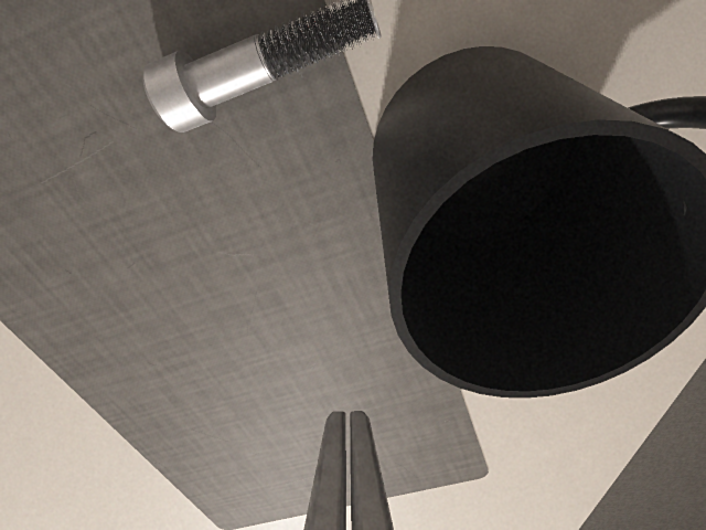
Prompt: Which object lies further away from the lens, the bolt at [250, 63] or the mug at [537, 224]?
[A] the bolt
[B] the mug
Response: B

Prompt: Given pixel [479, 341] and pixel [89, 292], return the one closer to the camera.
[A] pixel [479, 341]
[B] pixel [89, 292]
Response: A

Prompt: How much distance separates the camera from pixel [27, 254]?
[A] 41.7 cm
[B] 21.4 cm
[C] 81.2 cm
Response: B

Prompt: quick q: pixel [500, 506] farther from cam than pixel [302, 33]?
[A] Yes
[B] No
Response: A

